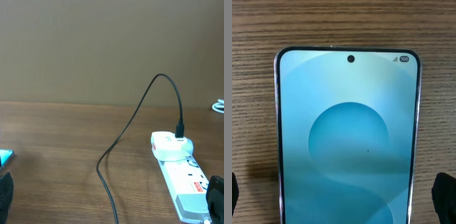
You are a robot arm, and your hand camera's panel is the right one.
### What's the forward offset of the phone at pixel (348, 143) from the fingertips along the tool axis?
0.6 inches

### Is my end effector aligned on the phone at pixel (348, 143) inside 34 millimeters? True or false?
True

